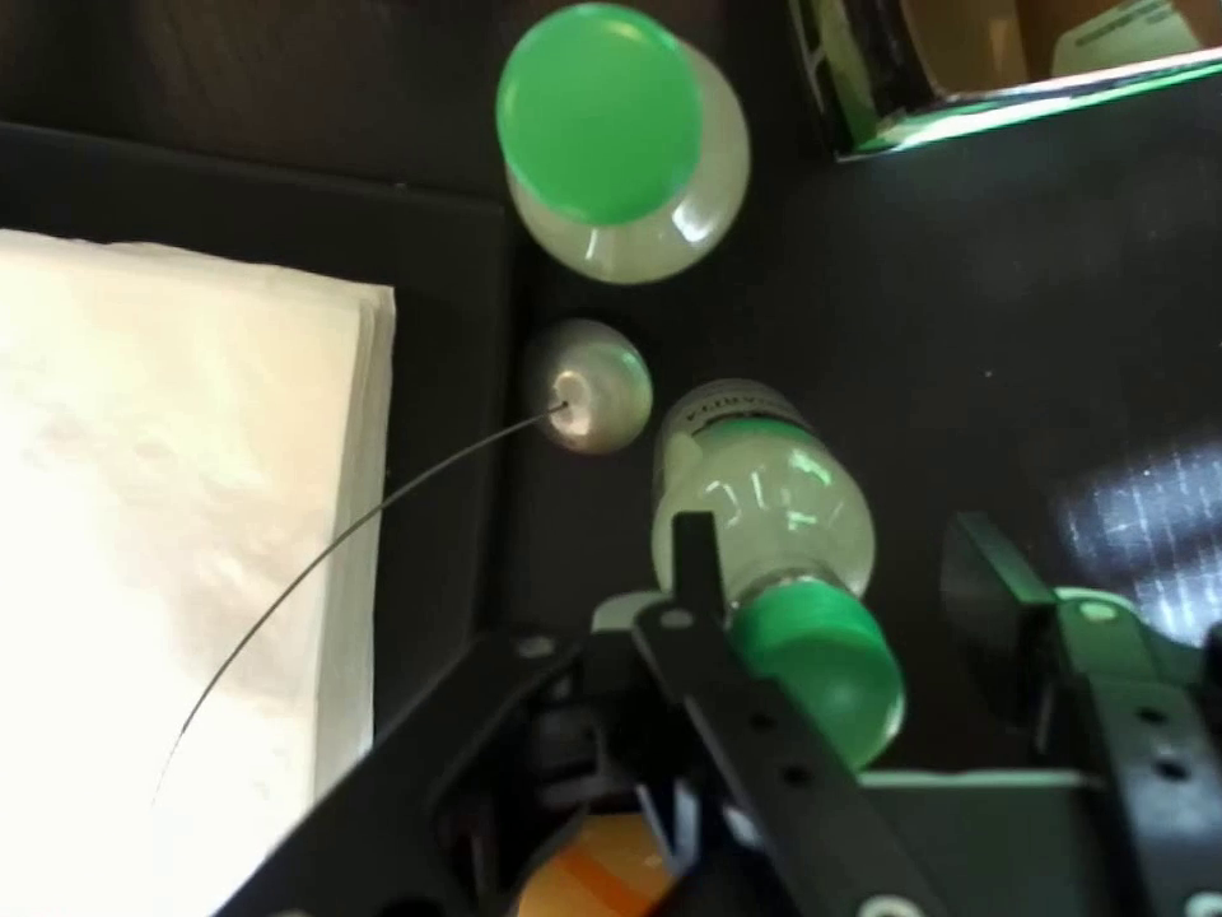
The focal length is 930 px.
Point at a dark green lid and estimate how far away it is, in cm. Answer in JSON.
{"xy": [596, 87], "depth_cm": 11.5}
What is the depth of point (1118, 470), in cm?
29.3
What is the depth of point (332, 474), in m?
0.212
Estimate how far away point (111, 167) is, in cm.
23.8
